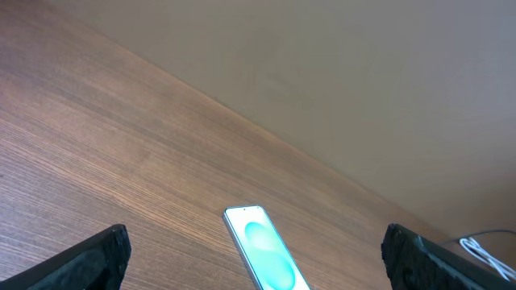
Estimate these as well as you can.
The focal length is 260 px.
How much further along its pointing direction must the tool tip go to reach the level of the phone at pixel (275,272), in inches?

5.5in or so.

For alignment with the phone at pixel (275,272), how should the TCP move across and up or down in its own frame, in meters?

Go 0.020m right and 0.199m down.

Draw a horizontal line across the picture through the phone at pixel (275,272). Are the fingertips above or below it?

The fingertips appear above the phone at pixel (275,272) in the picture.

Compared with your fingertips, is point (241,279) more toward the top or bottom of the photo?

Point (241,279) is nearer the bottom of the photo than the fingertips.

